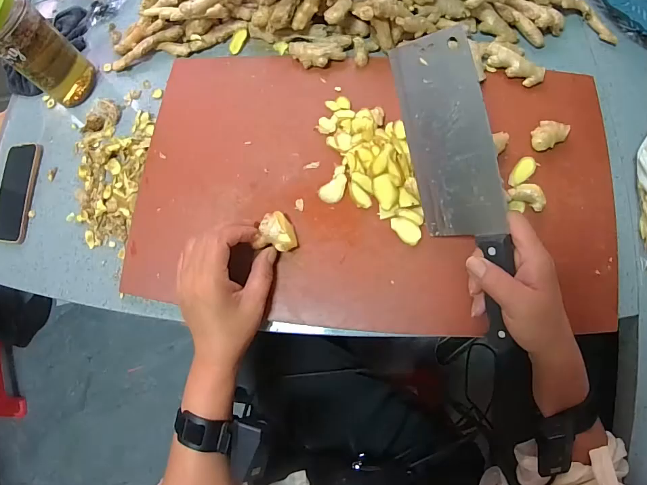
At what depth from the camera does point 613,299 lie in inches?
13.96

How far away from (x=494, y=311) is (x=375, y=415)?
0.254 meters

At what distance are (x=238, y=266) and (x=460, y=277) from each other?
0.215 m

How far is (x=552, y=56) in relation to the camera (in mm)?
422

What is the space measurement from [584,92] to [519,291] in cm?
28.1

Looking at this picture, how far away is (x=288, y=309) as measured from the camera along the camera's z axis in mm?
400

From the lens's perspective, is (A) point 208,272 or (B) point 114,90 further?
(B) point 114,90

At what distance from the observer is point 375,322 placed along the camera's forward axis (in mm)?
383

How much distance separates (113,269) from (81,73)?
294 millimetres

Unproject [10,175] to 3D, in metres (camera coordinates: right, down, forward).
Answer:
(-0.457, -0.077, 0.475)

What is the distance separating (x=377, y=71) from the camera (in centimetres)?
43.6

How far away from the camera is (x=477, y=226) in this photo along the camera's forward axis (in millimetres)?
342

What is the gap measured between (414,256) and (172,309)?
257mm

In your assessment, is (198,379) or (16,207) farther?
(16,207)

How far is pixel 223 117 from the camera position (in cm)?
44.5

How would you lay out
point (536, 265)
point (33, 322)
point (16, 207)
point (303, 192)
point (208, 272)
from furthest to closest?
point (33, 322) → point (16, 207) → point (303, 192) → point (208, 272) → point (536, 265)

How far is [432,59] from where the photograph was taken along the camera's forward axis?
31.9 cm

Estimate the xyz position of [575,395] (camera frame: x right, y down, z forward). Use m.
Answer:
(0.227, 0.149, 0.310)

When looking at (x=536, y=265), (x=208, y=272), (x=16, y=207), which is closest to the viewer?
(x=536, y=265)

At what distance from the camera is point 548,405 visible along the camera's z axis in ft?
1.075

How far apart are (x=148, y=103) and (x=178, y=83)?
0.050 meters

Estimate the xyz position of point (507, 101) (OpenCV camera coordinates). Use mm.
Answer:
(207, -147, 409)

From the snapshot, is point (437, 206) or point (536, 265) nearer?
point (536, 265)
